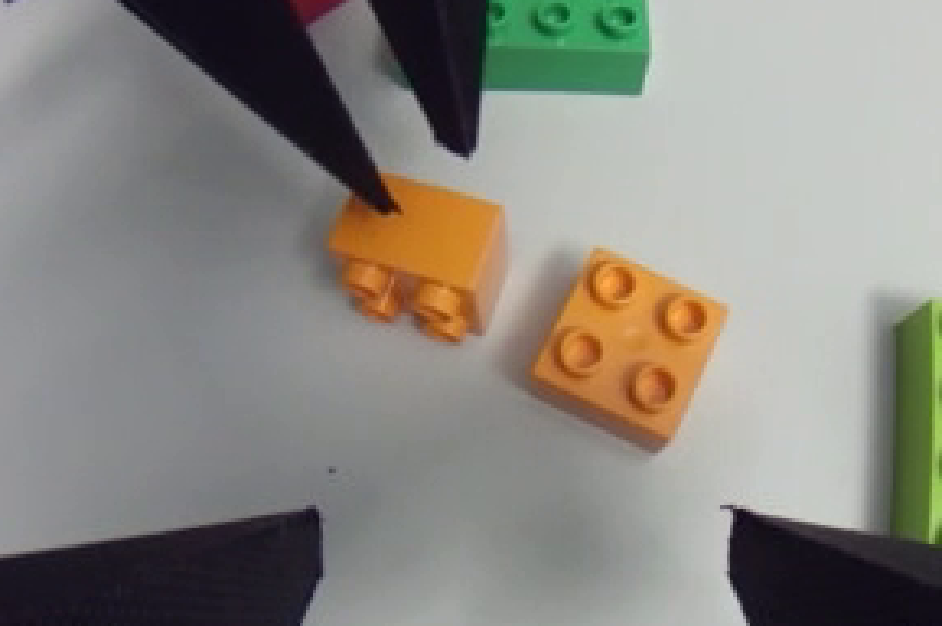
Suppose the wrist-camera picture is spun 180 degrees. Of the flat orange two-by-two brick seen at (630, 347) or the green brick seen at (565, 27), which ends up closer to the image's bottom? the green brick
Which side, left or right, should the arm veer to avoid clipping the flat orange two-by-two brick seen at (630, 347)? left
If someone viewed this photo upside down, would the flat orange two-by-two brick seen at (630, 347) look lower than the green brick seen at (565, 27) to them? no
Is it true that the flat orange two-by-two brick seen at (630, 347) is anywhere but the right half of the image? no
